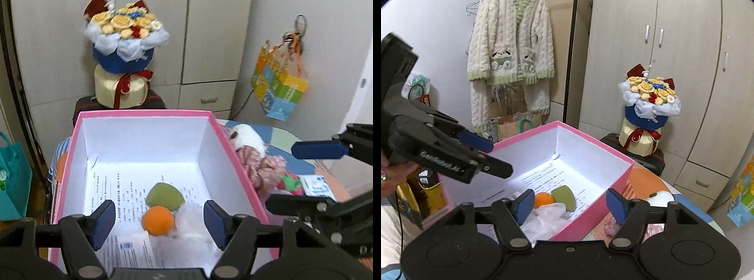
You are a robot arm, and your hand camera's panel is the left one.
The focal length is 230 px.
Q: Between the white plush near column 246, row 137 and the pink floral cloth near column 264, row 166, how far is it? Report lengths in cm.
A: 7.1 cm
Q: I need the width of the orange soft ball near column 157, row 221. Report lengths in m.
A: 0.041 m
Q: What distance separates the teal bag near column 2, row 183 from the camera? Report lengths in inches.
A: 30.3 in
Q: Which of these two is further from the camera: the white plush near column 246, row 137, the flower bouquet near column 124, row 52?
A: the flower bouquet
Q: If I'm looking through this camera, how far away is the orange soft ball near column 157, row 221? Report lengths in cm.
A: 27.5 cm
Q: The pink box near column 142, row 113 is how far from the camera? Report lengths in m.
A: 0.339 m
